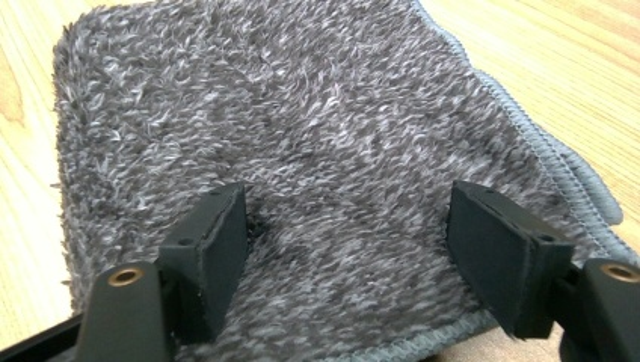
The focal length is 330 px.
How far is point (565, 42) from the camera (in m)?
0.159
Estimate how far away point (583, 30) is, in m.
0.164
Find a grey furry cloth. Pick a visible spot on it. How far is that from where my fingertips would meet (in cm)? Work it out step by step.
Where the fingertips would meet: at (345, 199), depth ≈ 11.2 cm
Grey furry cloth: at (320, 101), depth ≈ 11.4 cm
Forward = object depth - fingertip depth = 11.4 - 11.2 = 0.2 cm
Right of the fingertips ≈ -0.8 cm
Down from the fingertips ≈ -3.4 cm
Distance = √(forward² + right² + down²) = √(0.2² + (-0.8)² + (-3.4)²) = 3.5 cm
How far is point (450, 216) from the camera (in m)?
0.088
